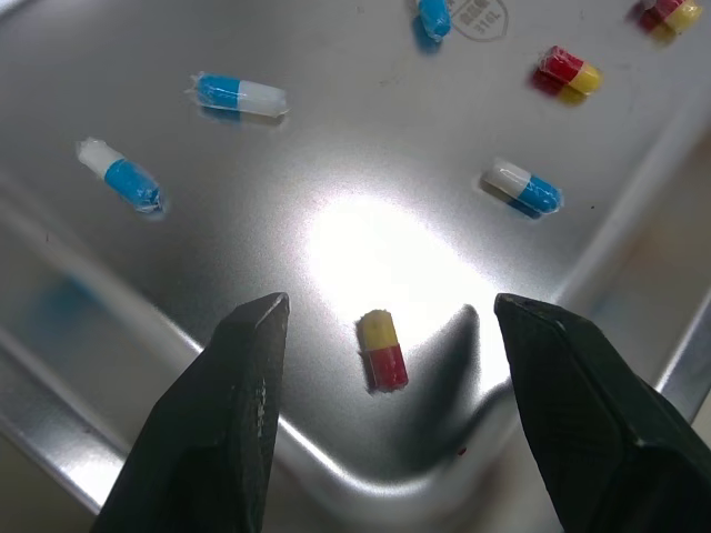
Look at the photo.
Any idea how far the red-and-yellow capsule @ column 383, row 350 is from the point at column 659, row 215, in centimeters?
About 8.8 centimeters.
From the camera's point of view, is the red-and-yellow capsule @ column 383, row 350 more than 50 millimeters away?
Yes.
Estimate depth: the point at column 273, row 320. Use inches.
About 3.9 inches.
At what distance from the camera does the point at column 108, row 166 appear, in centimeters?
About 10.3 centimeters.
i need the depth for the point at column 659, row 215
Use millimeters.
About 121 millimeters.
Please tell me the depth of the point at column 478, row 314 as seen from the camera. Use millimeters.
About 112 millimeters.
